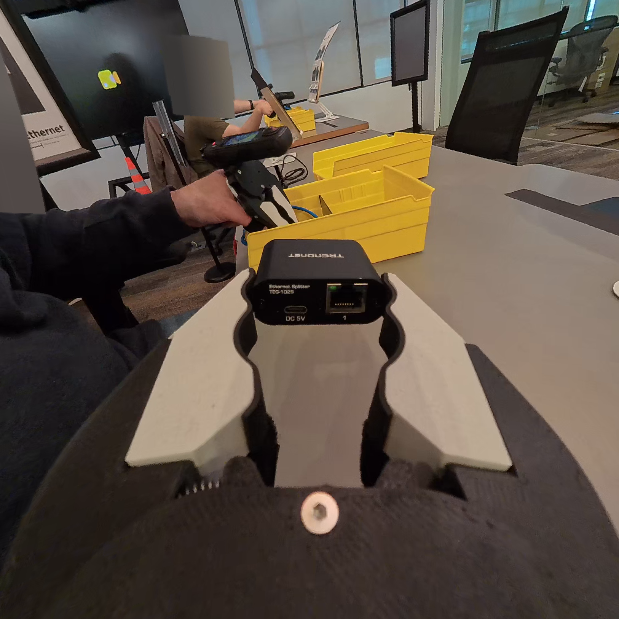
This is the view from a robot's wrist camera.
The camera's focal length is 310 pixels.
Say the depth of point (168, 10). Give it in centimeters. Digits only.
275.0
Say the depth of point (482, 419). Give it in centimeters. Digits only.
6.9
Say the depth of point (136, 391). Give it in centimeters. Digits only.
7.6
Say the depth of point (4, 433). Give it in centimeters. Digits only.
19.5
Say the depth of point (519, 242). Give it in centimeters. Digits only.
46.7
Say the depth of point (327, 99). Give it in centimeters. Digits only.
452.2
